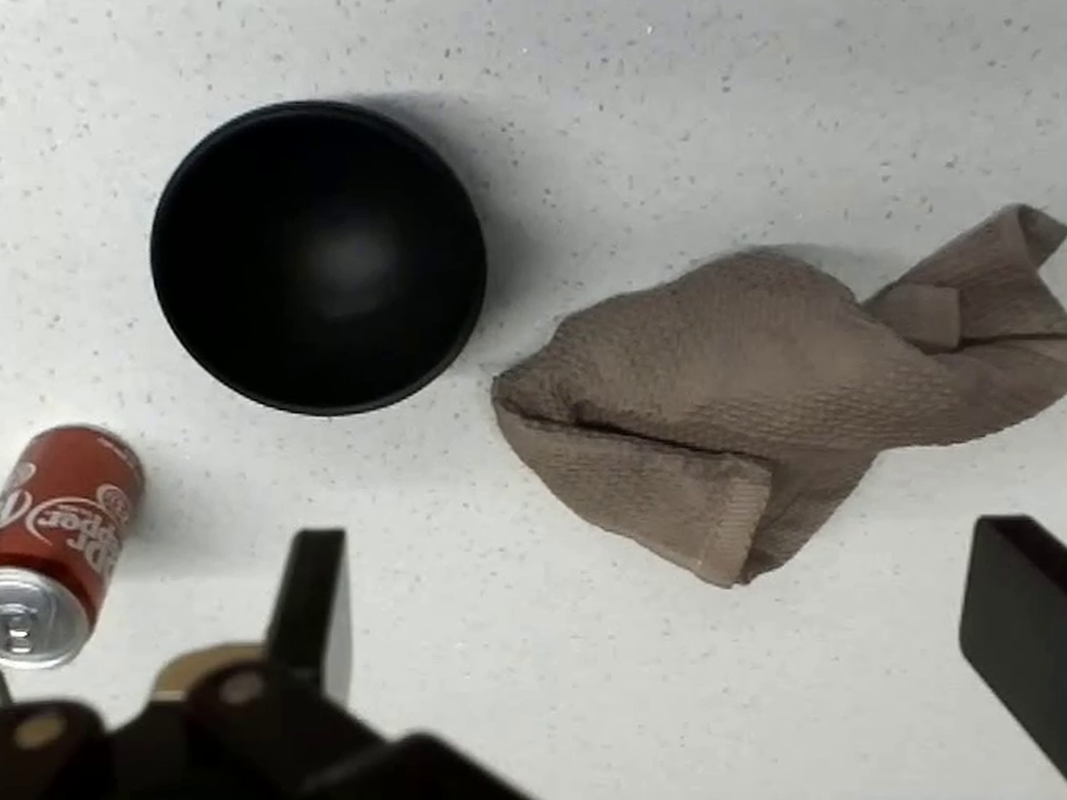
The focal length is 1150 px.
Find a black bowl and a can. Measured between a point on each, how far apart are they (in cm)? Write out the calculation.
Black bowl: at (316, 228), depth ≈ 46.1 cm
Can: at (30, 582), depth ≈ 46.2 cm
Difference across the image ≈ 18.2 cm
Depth difference = 46.2 − 46.1 = 0.1 cm
Straight-line distance = √(difference across the image² + depth difference²) = √(18.2² + 0.1²) = 18.2 cm
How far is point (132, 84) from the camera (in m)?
0.440
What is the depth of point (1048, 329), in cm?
47.6
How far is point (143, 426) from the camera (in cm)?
52.7
